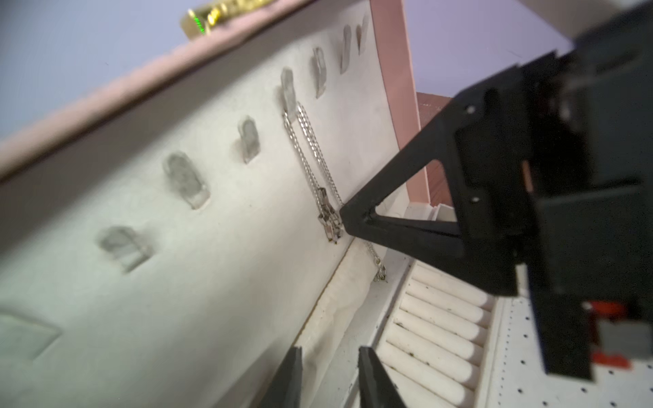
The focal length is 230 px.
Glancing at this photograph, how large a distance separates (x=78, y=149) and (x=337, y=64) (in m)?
0.109

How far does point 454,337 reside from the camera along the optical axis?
0.167 metres

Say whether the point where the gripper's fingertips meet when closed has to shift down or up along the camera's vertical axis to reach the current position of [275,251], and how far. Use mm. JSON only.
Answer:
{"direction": "up", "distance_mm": 37}

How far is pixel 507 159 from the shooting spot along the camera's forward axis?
2.85 inches

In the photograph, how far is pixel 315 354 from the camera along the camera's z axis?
12.4cm

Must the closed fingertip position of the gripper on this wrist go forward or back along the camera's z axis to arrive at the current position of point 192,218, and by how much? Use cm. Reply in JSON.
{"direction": "back", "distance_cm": 1.9}

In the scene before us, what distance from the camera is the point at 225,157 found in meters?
0.081

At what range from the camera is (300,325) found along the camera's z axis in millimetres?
122

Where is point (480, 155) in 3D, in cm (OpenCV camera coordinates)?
(5.3, -2.1, 7.8)

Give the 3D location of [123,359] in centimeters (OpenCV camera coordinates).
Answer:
(-6.0, 3.9, 6.7)

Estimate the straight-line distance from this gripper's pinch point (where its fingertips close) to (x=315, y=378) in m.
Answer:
0.043

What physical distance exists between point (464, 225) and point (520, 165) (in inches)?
1.09

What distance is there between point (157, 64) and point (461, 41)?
23.74 inches

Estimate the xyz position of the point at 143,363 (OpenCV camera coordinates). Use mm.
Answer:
(-57, 42, 71)

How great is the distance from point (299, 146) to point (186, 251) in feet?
0.203

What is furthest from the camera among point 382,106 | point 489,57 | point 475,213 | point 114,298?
point 489,57

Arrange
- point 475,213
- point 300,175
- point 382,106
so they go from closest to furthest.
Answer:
point 475,213 < point 300,175 < point 382,106

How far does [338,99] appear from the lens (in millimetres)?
124

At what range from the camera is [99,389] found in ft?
0.209

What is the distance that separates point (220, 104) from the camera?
0.075 meters

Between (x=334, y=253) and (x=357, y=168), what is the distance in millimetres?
53

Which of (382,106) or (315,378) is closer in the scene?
(315,378)

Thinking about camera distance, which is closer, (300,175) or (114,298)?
(114,298)

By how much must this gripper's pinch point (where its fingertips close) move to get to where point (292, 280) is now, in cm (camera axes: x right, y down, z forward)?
(-1.7, -2.2, 2.0)

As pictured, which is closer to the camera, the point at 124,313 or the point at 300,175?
the point at 124,313

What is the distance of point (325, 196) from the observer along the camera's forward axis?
0.123 m

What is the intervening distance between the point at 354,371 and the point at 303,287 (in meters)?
0.077
